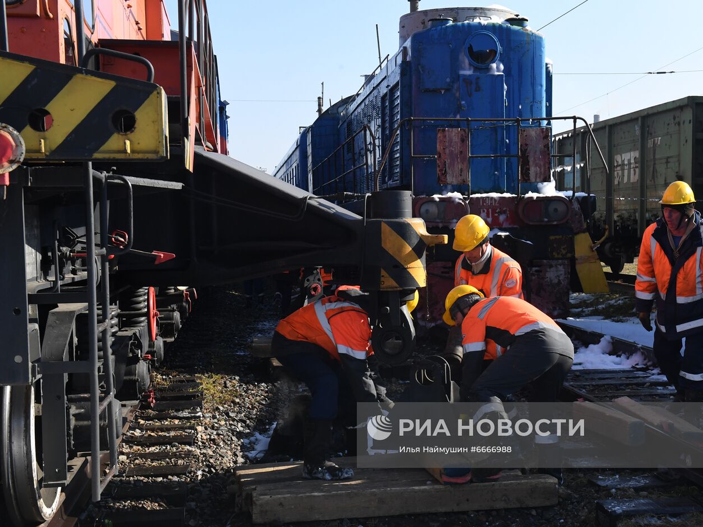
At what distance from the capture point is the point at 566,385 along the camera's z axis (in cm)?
571

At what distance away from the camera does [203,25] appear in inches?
189

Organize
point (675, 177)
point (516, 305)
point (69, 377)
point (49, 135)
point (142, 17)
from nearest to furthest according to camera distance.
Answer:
point (49, 135)
point (69, 377)
point (516, 305)
point (142, 17)
point (675, 177)

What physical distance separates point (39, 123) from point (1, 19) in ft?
1.33

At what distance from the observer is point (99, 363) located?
10.7 feet

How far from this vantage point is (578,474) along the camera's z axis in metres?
4.08

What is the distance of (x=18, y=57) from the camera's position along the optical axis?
2.40 metres

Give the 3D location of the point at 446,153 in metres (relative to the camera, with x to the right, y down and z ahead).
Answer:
(1.02, -1.19, 7.54)

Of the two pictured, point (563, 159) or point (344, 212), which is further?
point (563, 159)

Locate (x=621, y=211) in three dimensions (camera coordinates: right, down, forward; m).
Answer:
(5.41, -1.05, 14.03)

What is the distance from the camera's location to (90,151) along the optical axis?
248cm

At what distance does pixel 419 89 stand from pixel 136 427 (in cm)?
523

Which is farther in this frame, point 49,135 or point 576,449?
point 576,449

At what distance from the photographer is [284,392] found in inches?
242

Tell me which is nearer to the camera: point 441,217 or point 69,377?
point 69,377

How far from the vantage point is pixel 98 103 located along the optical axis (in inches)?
97.2

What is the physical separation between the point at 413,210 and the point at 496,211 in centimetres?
89

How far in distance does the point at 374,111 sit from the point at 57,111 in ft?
26.7

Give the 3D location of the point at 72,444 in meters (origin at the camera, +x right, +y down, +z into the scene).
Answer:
(-1.18, 0.76, 2.97)

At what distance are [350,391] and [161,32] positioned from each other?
372cm

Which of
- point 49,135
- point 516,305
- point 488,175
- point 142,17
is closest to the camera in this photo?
point 49,135

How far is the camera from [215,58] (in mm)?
6842

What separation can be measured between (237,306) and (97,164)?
9.37m
